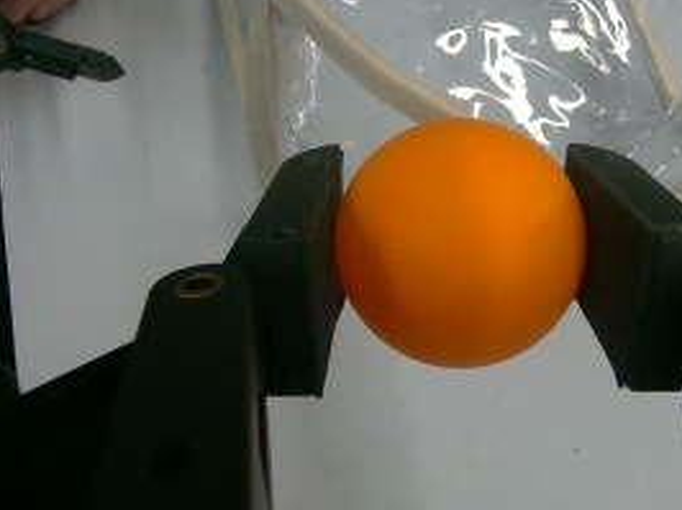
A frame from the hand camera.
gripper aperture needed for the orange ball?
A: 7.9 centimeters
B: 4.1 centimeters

B

